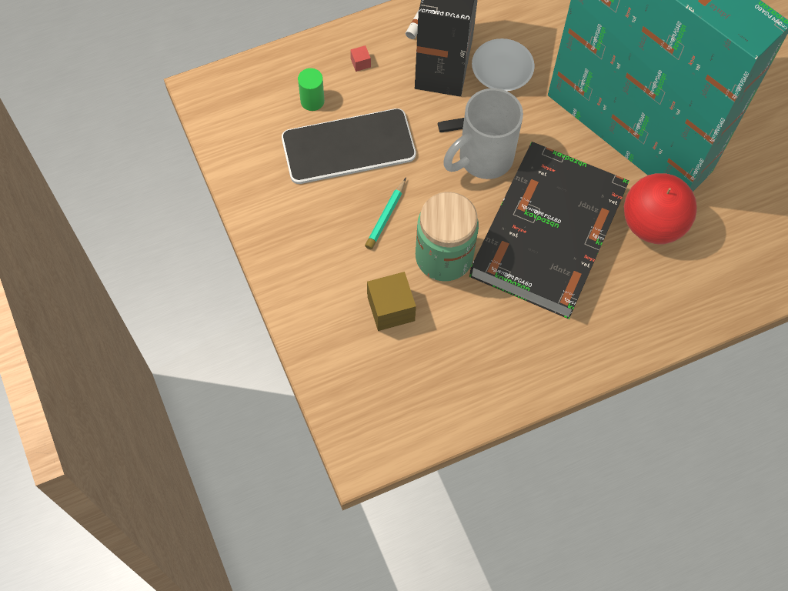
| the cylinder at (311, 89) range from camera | 1.39 metres |
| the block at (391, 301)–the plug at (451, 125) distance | 0.27 metres |
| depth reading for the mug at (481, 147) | 1.34 metres |
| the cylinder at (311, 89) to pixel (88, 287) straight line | 0.43 metres |
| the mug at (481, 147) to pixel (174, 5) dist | 1.53 metres |
